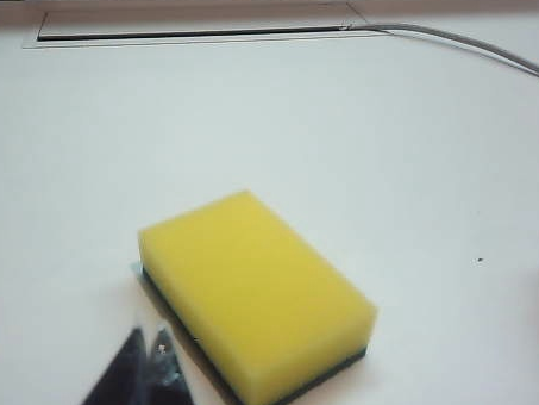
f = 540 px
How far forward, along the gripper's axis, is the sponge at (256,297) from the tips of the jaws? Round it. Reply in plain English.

The forward distance from the fingertips along the gripper's axis to the sponge at (256,297) is 5 inches.

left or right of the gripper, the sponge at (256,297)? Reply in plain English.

Aligning the TCP with the sponge at (256,297) requires a shift to the right.

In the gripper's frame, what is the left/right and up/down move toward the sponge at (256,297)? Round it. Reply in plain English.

To line the gripper up with the sponge at (256,297) in its own frame, it should move 1 inch right and 4 inches down.

